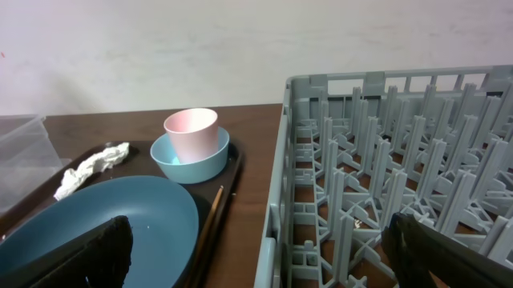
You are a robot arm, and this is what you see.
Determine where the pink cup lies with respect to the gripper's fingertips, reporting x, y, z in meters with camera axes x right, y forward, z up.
(-0.079, 0.244, 0.048)
